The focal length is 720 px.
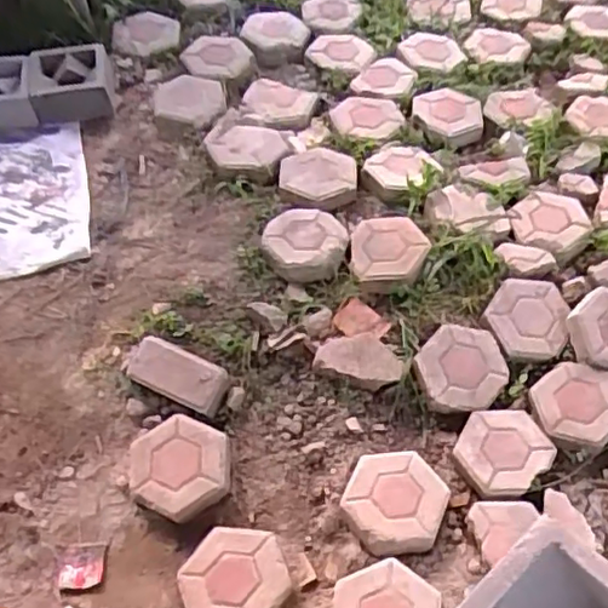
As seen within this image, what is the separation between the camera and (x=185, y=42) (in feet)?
7.04

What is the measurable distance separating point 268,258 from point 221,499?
55.1 cm

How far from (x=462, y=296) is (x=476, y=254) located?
0.10 m

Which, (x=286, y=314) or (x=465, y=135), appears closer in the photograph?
(x=286, y=314)

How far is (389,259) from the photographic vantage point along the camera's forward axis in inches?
65.90

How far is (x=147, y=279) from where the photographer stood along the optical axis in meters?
1.69

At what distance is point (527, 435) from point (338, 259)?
58.2cm

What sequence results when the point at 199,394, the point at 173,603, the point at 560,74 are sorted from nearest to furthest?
1. the point at 173,603
2. the point at 199,394
3. the point at 560,74

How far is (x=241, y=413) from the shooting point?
1544 millimetres

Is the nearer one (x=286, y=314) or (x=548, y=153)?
(x=286, y=314)

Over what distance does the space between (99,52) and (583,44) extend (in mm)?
1395

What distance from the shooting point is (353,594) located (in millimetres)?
1287

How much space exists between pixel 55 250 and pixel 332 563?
96.3 cm

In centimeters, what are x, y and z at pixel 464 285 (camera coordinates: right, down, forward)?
(37.8, -4.3, 167.4)

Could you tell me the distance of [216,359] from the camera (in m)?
1.58

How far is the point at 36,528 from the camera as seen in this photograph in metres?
1.47

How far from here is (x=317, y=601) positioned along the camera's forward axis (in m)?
1.32

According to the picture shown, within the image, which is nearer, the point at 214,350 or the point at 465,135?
the point at 214,350

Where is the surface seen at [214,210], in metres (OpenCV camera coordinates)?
(-0.212, -0.224, 1.836)

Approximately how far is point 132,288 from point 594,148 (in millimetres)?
1236

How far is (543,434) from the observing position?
1461mm

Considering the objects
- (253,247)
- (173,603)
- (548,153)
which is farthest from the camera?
(548,153)

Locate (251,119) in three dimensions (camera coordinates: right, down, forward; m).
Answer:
(-0.127, -0.465, 1.928)
